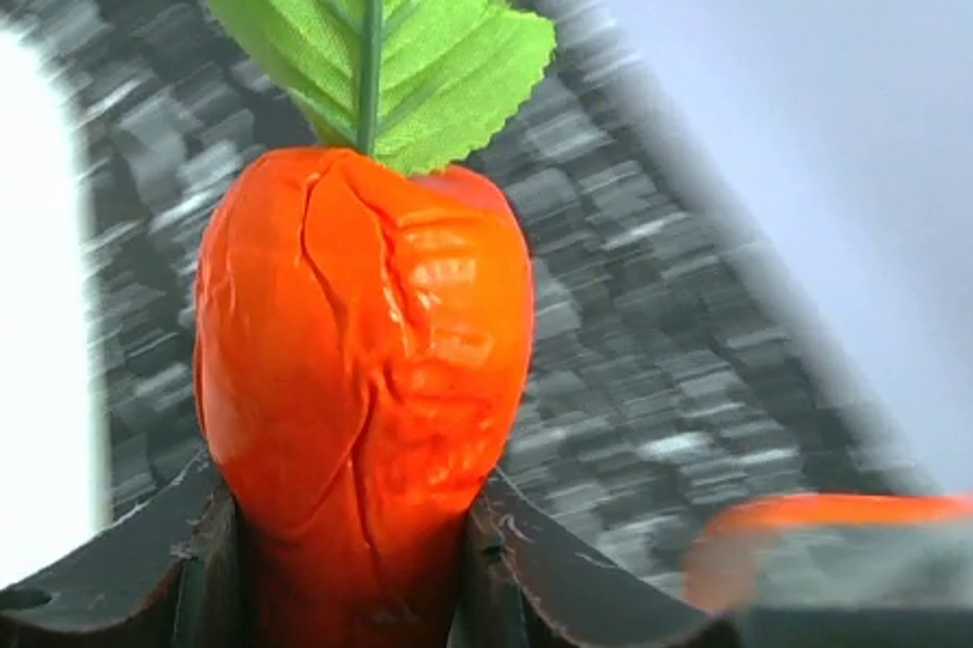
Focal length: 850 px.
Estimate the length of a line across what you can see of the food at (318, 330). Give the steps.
True size ≈ 4.1 cm
Opposite edges: (199, 338), (532, 316)
Apparent size = √((532 - 199)² + (338 - 316)²) = 334 px
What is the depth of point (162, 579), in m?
0.080
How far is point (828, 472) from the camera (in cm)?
57.2
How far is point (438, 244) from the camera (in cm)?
9.5
